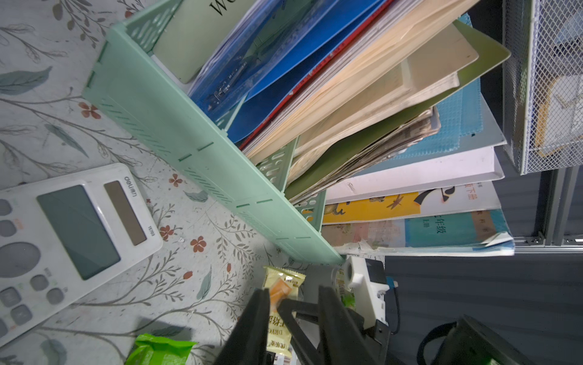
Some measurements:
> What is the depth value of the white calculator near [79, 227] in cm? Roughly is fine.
14 centimetres
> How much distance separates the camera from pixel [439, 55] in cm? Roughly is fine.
16 centimetres
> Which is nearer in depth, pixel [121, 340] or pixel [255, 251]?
pixel [121, 340]
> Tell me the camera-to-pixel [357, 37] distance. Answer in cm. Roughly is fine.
14 centimetres
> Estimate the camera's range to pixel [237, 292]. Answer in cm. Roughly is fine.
25 centimetres
